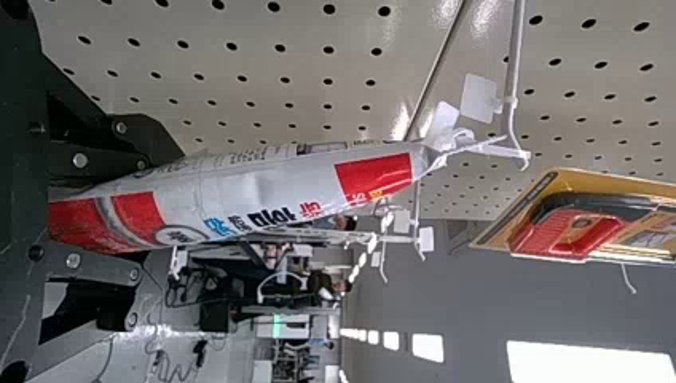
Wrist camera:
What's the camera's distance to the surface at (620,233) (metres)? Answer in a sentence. It's about 0.291 meters away.
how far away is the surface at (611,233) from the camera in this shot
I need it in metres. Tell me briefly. Roughly 0.272 meters.
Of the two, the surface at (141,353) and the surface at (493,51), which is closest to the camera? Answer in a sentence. The surface at (493,51) is closer.
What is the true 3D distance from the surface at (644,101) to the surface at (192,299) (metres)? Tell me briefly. Close to 3.914 meters.
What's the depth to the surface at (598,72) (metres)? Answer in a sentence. Its depth is about 0.223 meters.
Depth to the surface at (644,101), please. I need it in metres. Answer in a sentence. It's roughly 0.249 meters from the lens.
